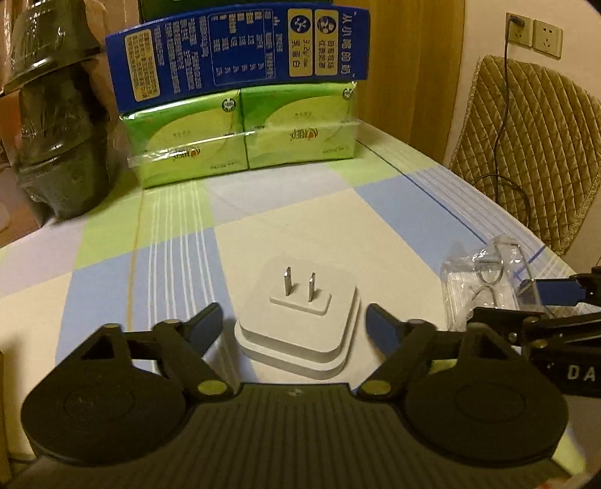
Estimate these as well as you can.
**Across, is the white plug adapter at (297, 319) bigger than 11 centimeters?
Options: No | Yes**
No

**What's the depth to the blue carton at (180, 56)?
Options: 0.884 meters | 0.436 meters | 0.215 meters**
0.215 meters

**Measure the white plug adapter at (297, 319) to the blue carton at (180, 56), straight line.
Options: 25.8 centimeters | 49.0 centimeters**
25.8 centimeters

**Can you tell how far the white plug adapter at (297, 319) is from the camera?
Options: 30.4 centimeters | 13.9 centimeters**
13.9 centimeters

